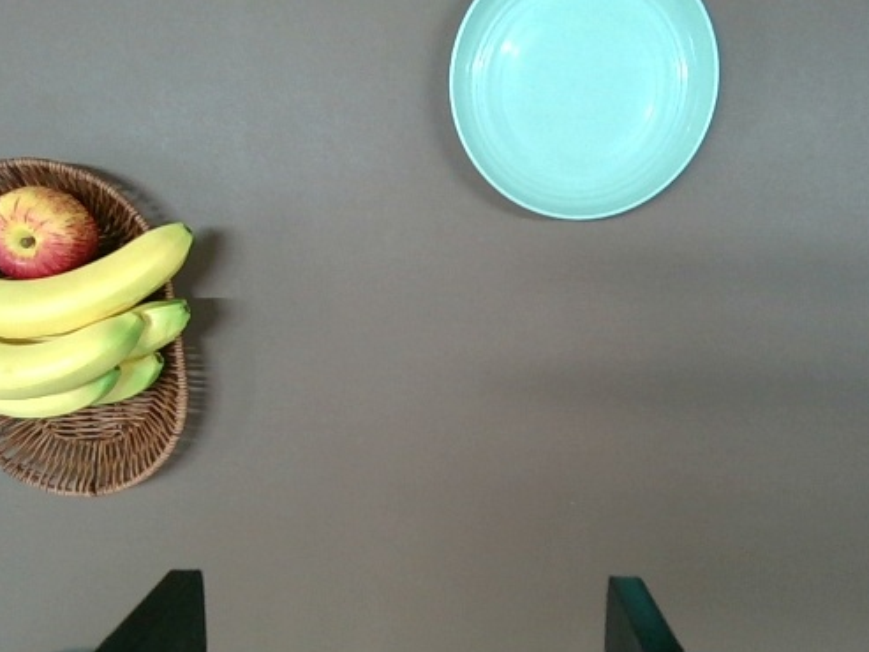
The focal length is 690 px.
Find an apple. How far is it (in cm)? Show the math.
Pixel: (37, 231)
Edges: (39, 187), (39, 277)
Size in the image = 277 − 187 = 90 px
Real size ≈ 6.6 cm
Distance = focal length × real size / size in the image = 690 × 6.6 / 90 = 50.6 cm
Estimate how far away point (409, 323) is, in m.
0.573
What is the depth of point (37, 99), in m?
0.536
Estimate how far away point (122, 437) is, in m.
0.594
